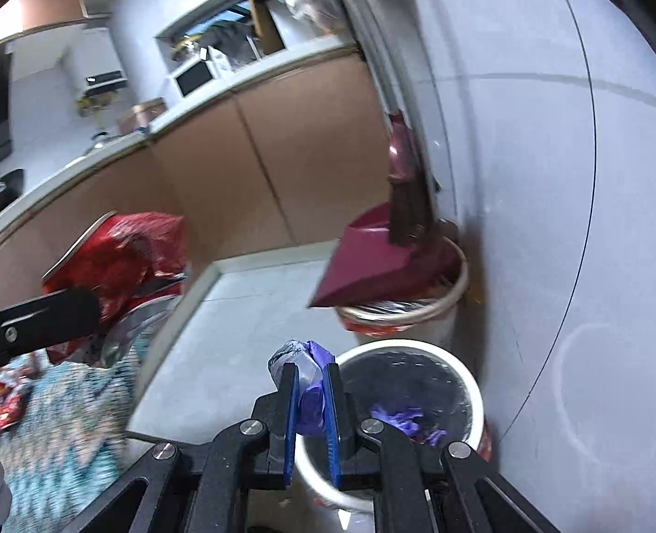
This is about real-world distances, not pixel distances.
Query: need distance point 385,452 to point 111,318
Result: The distance is about 4.4 inches.
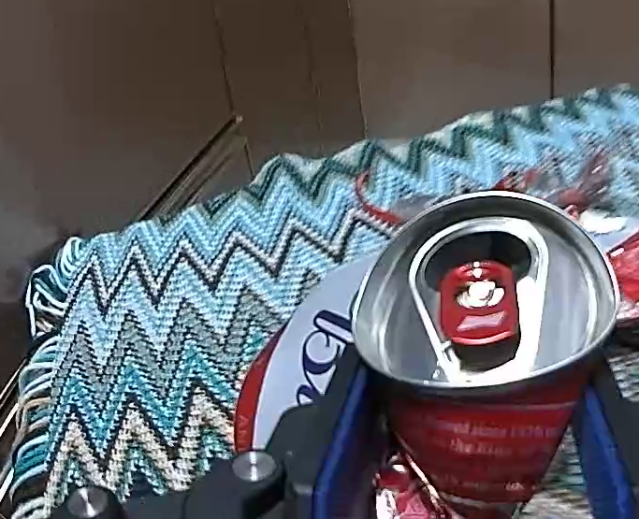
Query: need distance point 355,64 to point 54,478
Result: The distance is about 46.6 inches.
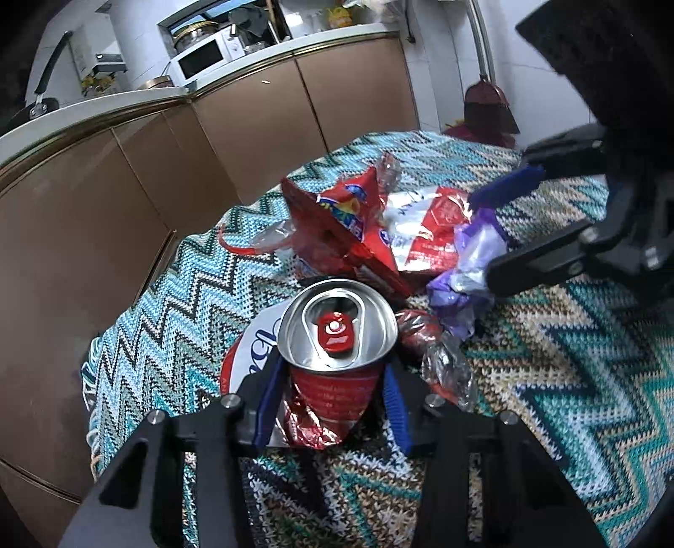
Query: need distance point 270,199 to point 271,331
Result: The distance is about 9.0 inches.
